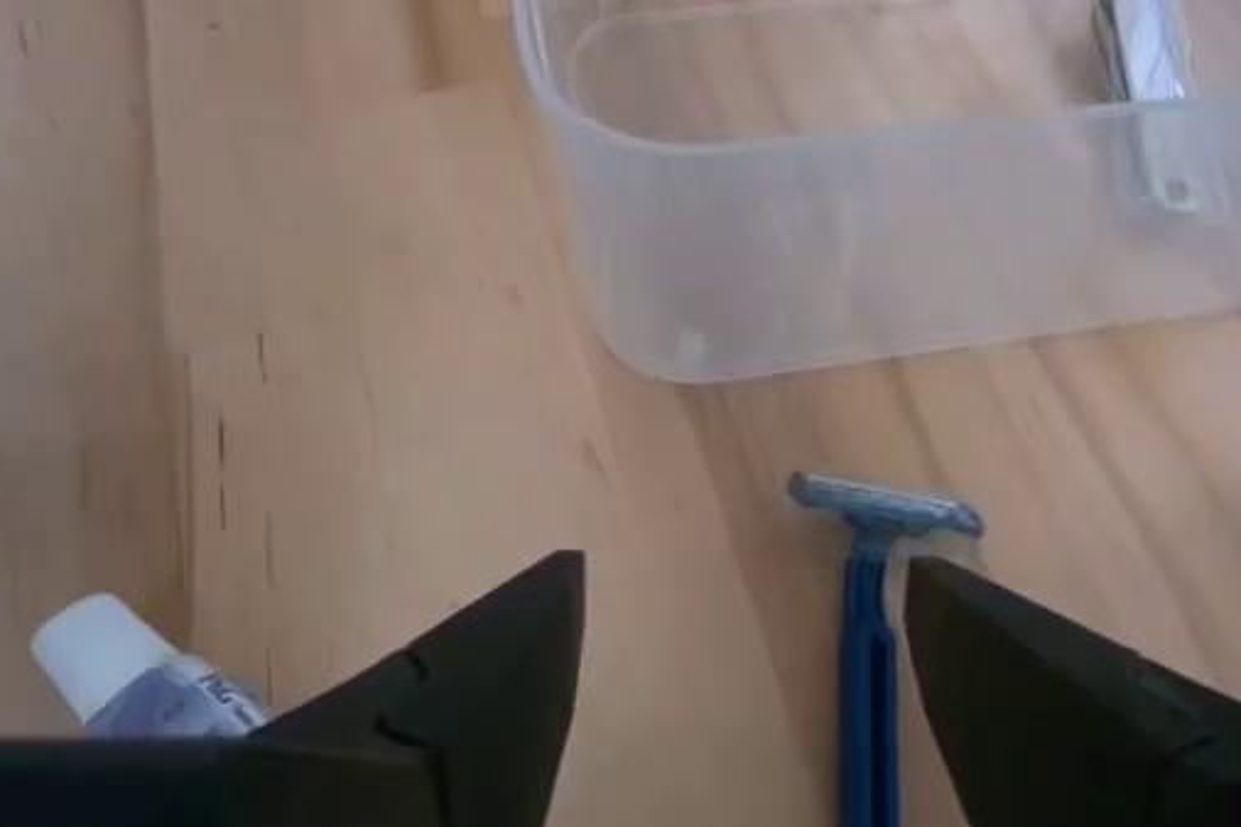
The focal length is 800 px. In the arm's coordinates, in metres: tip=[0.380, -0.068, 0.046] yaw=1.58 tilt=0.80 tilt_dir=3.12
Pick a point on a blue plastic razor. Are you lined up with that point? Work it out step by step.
Blue plastic razor: pixel (869, 644)
Going straight down, the gripper lands at: (729, 658)
Gap right in the image ≈ 0.028 m
Gap up in the image ≈ 0.002 m
Image right, in the arm's axes = (cos(yaw), sin(yaw)) = (cos(1.58), sin(1.58)) = (-0.009, 1.000)
Image up, in the arm's axes = (-sin(yaw), cos(yaw)) = (-1.000, -0.009)
Move = gap right × image right + gap up × image up = 0.028 × (-0.009, 1.000) + 0.002 × (-1.000, -0.009) = (-0.002, 0.028) m
Target = tip + move = (0.380, -0.068) + (-0.002, 0.028) = (0.378, -0.040) m
Length of the move = √((-0.002)² + 0.028²) = 0.028 m
Lined up (within 0.02 m)? 0.028 ≥ 0.02, so no
